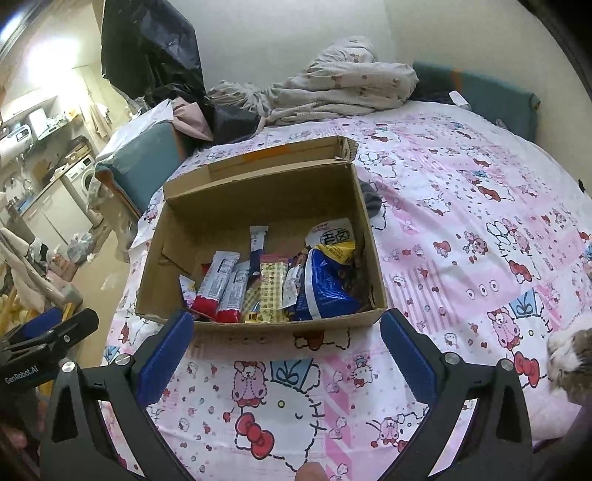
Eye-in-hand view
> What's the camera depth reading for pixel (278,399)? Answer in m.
roughly 0.21m
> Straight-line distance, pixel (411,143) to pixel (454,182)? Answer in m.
roughly 0.21m
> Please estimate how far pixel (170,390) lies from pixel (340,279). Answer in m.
roughly 0.27m
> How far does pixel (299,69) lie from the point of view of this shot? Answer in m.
roughly 1.25m
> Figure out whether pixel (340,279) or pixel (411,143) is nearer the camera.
pixel (340,279)
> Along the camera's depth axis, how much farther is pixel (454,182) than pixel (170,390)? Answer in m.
roughly 0.13m
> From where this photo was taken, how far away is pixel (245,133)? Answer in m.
roughly 0.90m
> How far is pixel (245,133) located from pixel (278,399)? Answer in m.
roughly 0.97m
